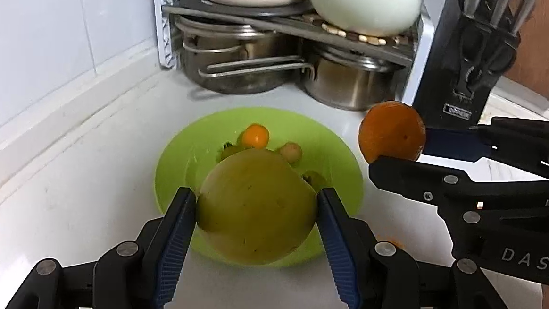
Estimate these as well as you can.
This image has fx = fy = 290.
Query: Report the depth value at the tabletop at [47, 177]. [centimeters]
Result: I'd estimate 28.9 centimeters.
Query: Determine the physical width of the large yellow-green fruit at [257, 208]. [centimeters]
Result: Just about 4.5 centimeters.
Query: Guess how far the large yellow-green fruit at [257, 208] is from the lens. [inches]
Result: I'd say 4.0 inches.
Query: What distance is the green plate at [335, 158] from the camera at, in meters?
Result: Roughly 0.326 meters.
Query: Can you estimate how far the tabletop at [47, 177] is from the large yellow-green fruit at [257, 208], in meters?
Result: About 0.325 meters apart.
